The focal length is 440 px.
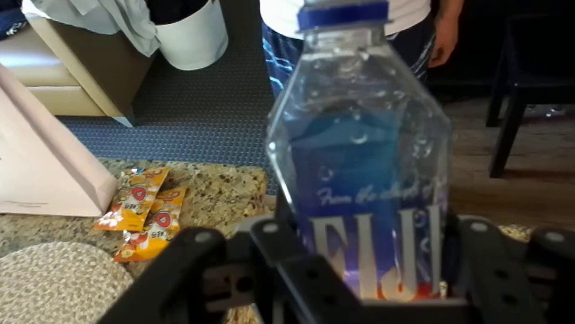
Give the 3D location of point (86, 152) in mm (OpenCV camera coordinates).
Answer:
(-272, -13, 582)

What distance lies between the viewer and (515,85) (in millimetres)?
1245

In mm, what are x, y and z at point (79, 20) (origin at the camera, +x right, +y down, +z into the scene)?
(-827, -562, 1713)

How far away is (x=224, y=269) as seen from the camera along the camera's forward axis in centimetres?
11.3

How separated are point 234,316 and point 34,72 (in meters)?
1.784

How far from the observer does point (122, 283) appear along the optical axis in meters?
0.549

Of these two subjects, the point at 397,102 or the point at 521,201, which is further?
the point at 521,201

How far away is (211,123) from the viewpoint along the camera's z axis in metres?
2.007

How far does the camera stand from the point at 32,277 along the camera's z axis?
1.911 feet

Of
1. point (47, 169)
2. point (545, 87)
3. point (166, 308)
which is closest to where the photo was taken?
point (166, 308)

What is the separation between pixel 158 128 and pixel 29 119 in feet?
5.281

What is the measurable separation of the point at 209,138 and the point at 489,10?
120.6 cm

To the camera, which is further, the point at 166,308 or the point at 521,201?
the point at 521,201

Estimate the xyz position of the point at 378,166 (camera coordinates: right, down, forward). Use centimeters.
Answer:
(2.7, 0.1, 13.1)

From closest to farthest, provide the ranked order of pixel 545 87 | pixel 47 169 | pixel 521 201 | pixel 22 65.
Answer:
pixel 47 169 → pixel 545 87 → pixel 521 201 → pixel 22 65

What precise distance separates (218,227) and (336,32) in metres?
0.468

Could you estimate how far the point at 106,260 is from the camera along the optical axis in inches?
22.60

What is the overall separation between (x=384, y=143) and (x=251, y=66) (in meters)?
2.112

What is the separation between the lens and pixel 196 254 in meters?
0.110

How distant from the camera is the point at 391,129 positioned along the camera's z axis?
13.0 cm

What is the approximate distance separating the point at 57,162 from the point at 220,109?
153.7 cm

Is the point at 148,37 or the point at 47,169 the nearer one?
the point at 47,169

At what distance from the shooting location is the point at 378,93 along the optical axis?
133 millimetres
